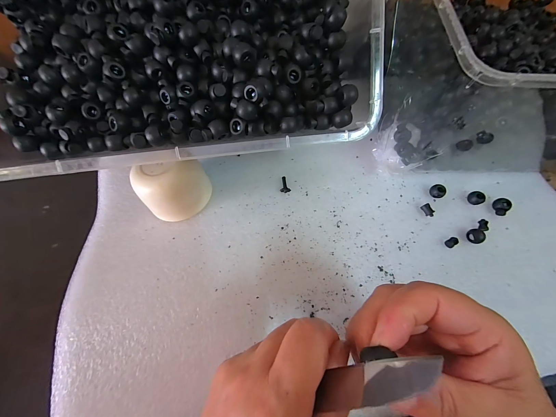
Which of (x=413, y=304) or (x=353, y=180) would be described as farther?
(x=353, y=180)

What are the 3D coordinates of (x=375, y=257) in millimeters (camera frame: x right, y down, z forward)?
(103, 52, 245)

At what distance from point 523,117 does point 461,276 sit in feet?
0.56

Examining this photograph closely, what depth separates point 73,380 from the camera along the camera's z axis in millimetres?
174

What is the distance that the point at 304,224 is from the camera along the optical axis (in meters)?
0.25

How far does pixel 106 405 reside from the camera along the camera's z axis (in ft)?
0.57

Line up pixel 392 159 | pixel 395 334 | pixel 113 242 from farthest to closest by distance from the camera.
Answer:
pixel 392 159, pixel 113 242, pixel 395 334

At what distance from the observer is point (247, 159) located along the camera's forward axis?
278mm

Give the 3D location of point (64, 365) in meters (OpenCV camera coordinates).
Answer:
(-0.161, 0.118, 0.176)

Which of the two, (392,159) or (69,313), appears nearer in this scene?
(69,313)

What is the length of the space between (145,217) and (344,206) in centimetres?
21.4

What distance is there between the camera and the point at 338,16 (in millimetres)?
174

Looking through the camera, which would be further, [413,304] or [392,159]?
[392,159]

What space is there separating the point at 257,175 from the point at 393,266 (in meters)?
0.17

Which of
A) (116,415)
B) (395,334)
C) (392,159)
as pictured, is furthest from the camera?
(392,159)

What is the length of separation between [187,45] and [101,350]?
245 millimetres

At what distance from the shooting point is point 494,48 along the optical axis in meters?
0.22

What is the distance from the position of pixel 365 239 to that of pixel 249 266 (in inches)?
5.01

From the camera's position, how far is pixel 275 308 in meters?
0.22

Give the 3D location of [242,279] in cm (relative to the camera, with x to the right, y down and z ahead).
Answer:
(-3.3, 6.5, 21.5)

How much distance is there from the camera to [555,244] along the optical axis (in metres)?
0.25

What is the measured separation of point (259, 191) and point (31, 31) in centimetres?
21.9

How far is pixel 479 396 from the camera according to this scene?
107 millimetres
